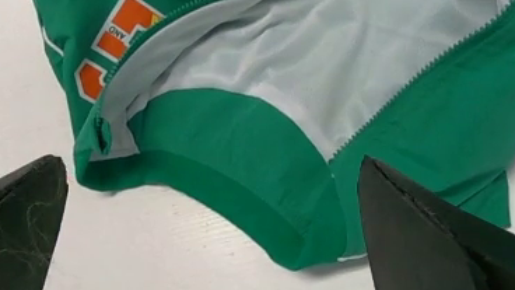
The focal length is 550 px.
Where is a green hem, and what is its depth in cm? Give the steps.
Location: (248, 199)
Opposite edges: (216, 210), (261, 101)
Size in pixels = sqrt((261 - 216)^2 + (210 - 101)^2) = 118 px
Actual size ≈ 9.2 cm
Distance = focal length * actual size / size in pixels = 550 * 9.2 / 118 = 42.9 cm
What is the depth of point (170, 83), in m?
0.453
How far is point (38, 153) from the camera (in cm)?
50.9
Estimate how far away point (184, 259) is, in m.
0.436
